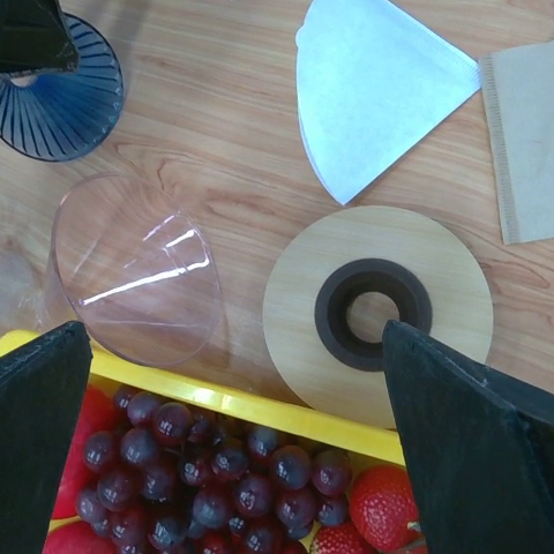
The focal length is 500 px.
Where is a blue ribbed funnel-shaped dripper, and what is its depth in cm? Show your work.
Pixel: (52, 115)
Edge pixels: (2, 139), (115, 55)
Span in pixels = √((115 − 2)² + (139 − 55)²) = 141 px
Actual span ≈ 9.5 cm
Distance from the camera = focal length × actual span / span in pixels = 500 × 9.5 / 141 = 33.7 cm
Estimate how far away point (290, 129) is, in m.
0.322
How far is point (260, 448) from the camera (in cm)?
24.8
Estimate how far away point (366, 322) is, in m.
0.290
